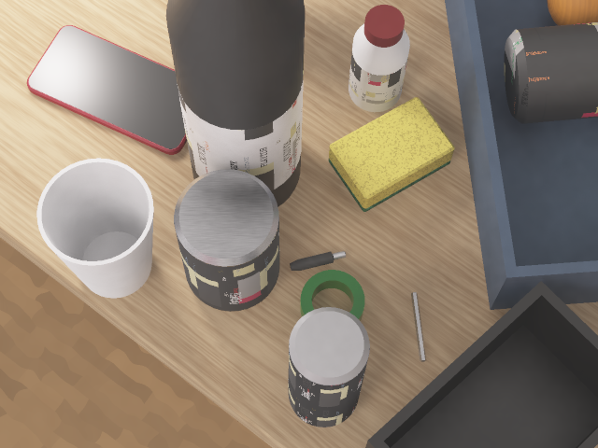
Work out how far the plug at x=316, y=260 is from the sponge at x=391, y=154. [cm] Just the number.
10.3

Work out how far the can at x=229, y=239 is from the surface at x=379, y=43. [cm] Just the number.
19.8

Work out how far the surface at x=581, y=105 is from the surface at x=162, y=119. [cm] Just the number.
33.5

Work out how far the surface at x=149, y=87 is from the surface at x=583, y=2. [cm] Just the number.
36.0

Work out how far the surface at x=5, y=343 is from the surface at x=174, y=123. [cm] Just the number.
81.6

